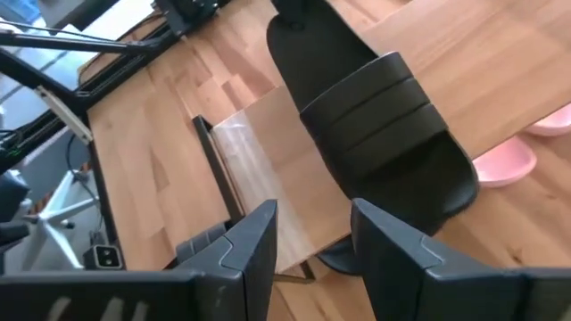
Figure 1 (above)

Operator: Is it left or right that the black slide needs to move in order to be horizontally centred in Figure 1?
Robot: left
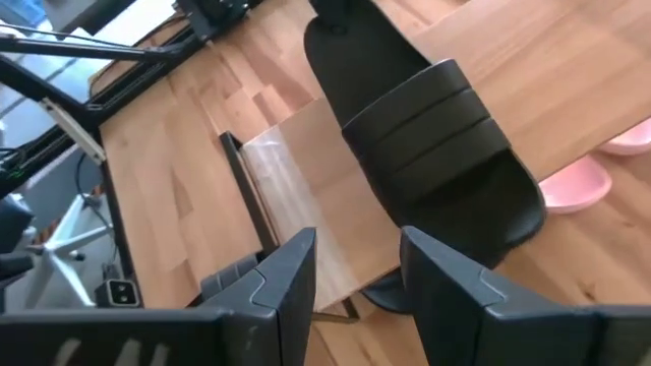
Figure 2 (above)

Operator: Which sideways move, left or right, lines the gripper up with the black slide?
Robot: right
